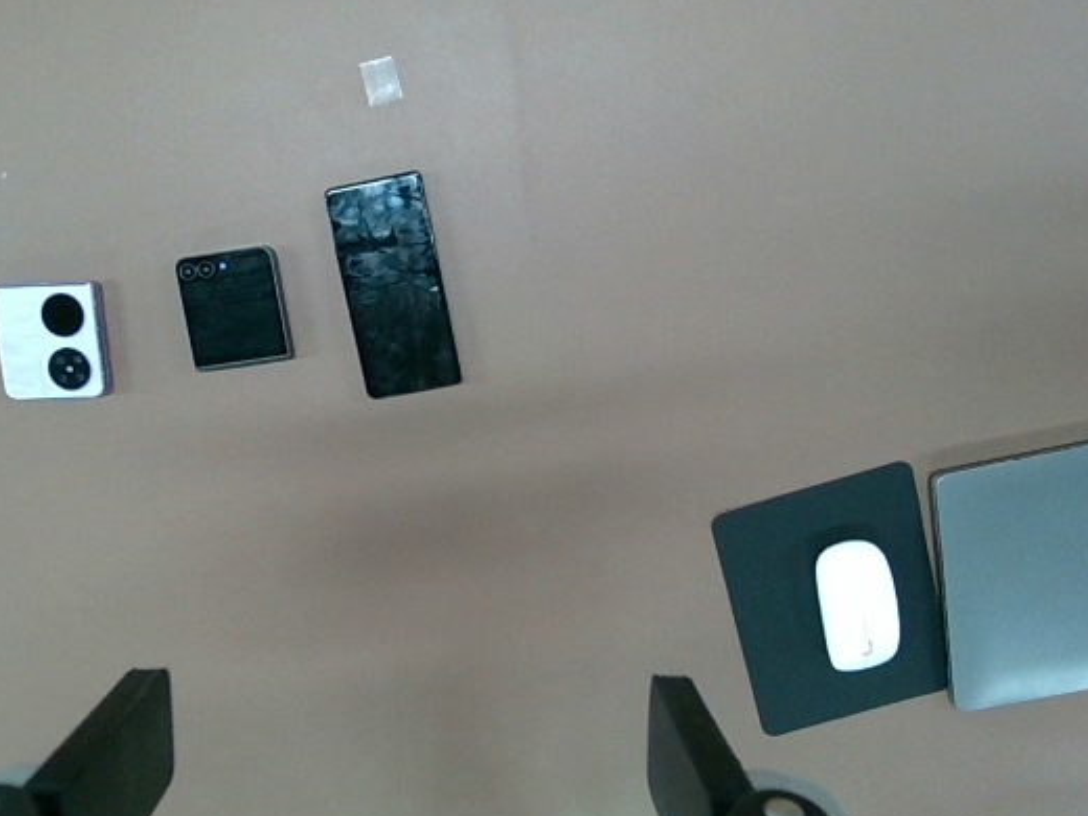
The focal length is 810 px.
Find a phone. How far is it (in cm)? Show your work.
Location: (381, 218)
Edge pixels: (372, 181), (415, 393)
Size in pixels = √((415 - 372)² + (393 - 181)²) = 216 px
Physical size ≈ 15.6 cm
Depth = focal length × physical size / size in pixels = 810 × 15.6 / 216 = 58.5 cm
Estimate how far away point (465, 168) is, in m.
0.582
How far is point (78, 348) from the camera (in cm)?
59.2
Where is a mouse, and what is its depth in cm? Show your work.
Location: (856, 584)
Edge pixels: (822, 610), (896, 598)
Size in pixels = √((896 - 822)² + (610 - 598)²) = 75 px
Physical size ≈ 5.8 cm
Depth = focal length × physical size / size in pixels = 810 × 5.8 / 75 = 62.6 cm
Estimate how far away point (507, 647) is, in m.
0.657
